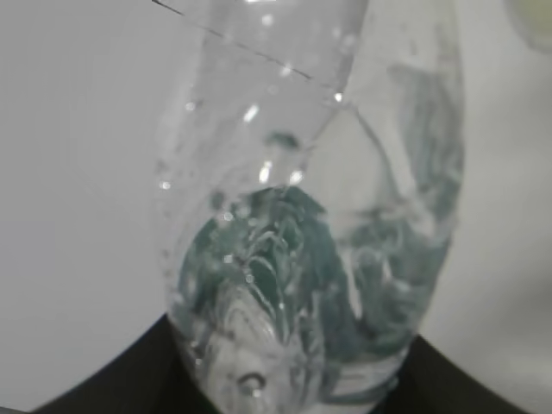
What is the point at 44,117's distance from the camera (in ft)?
1.234

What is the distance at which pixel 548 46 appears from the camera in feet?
0.770

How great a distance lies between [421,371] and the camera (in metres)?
0.078

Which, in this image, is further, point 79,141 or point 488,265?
point 79,141

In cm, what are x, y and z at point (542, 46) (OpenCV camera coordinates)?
(14.9, -8.2, 24.0)

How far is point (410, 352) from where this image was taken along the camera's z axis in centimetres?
8.4

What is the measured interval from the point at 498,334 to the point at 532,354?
0.064 feet

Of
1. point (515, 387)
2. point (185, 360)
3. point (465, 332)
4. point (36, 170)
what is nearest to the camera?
point (185, 360)

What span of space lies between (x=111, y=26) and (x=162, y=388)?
41.7 cm

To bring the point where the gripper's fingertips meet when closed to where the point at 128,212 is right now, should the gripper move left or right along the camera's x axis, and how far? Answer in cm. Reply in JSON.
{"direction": "left", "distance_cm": 13.7}

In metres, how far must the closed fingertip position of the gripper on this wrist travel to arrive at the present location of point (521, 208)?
0.155

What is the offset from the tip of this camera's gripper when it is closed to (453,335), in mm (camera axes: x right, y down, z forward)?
(90, 43, 102)

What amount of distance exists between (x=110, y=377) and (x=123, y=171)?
342mm

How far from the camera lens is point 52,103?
38.1 centimetres

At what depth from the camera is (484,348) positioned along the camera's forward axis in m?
0.203

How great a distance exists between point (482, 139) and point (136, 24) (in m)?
0.338

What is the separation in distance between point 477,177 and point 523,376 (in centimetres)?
11.3

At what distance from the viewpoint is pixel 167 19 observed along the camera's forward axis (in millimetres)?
436

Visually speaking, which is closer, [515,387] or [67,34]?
[515,387]

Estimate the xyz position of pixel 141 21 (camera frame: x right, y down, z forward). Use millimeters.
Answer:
(-134, -171, 426)

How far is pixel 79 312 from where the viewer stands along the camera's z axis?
0.360 metres

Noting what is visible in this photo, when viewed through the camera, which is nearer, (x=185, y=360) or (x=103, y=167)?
(x=185, y=360)

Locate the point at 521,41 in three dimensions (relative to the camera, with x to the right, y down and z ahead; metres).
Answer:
(0.147, -0.091, 0.257)

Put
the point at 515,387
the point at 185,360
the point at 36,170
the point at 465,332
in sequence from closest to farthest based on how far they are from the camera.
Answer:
the point at 185,360, the point at 515,387, the point at 465,332, the point at 36,170

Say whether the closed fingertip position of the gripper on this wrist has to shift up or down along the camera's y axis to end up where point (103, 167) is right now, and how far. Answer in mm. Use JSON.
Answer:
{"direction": "up", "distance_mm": 55}

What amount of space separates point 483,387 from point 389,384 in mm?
17

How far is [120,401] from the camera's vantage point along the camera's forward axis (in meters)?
0.067
